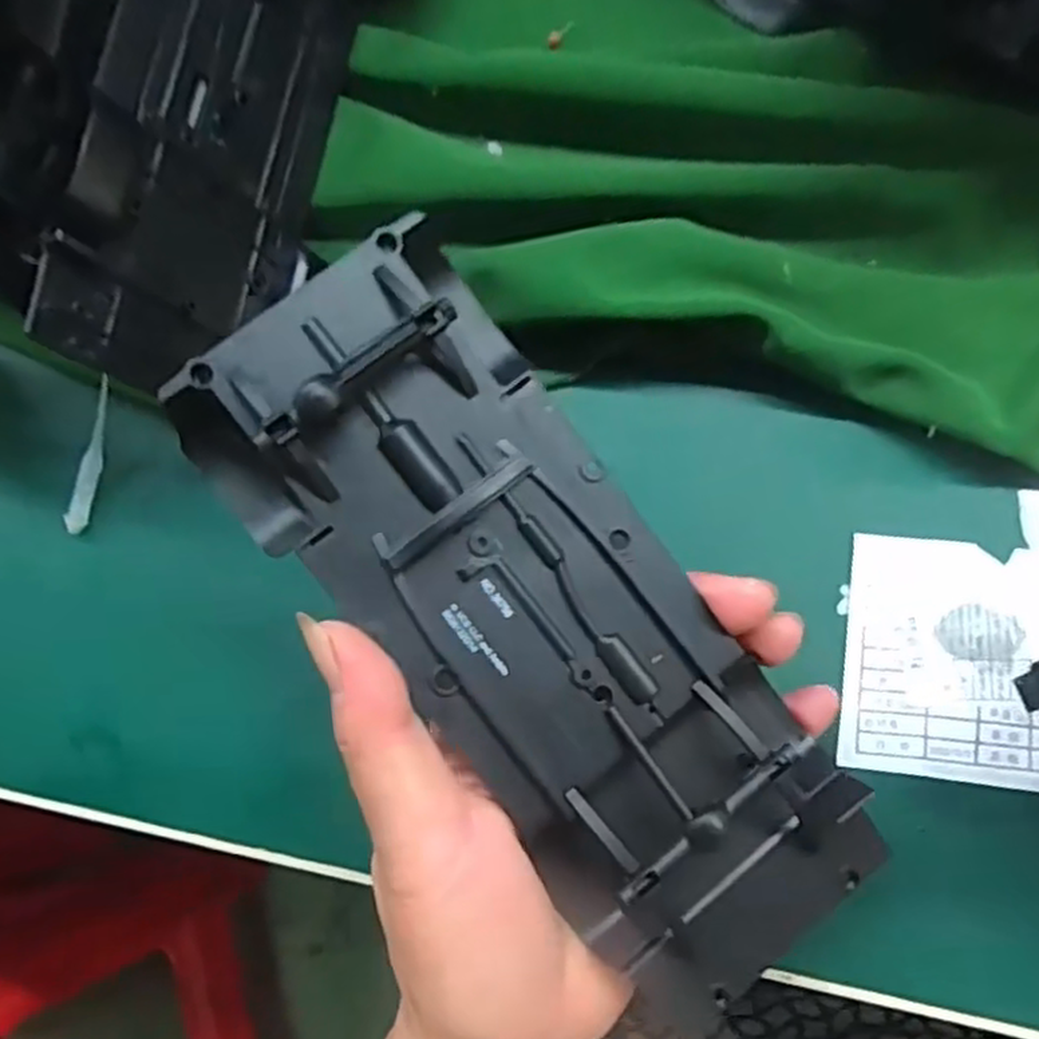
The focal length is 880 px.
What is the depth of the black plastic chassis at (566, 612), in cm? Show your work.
Opposite edges: (273, 303), (781, 959)
Physical size ≈ 19.9 cm
Size in the image = √((781 - 273)² + (959 - 303)²) = 830 px
Distance = focal length · physical size / size in the image = 880 · 19.9 / 830 = 21.1 cm
